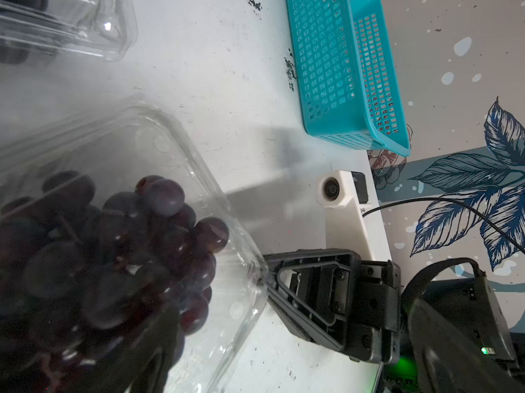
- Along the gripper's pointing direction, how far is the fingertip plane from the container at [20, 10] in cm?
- roughly 7.7 centimetres
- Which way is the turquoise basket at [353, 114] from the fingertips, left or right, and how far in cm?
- right by 7.5 centimetres
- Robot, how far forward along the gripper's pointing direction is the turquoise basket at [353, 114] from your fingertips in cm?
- roughly 22.9 centimetres
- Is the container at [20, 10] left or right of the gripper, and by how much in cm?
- left by 13.4 centimetres
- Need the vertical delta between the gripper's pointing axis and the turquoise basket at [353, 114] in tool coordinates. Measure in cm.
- up by 1.9 centimetres
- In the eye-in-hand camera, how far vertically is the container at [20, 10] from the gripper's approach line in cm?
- up by 10.3 centimetres
